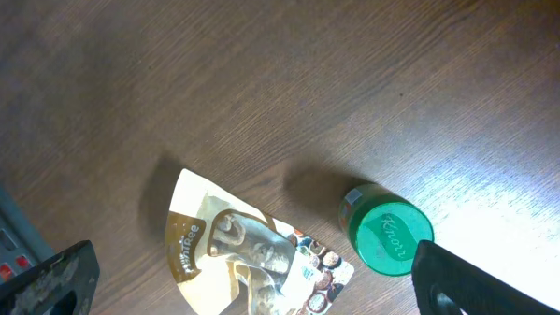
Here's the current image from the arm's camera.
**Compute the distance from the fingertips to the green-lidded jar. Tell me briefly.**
approx 7.7 inches

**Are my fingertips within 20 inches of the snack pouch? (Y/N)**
Y

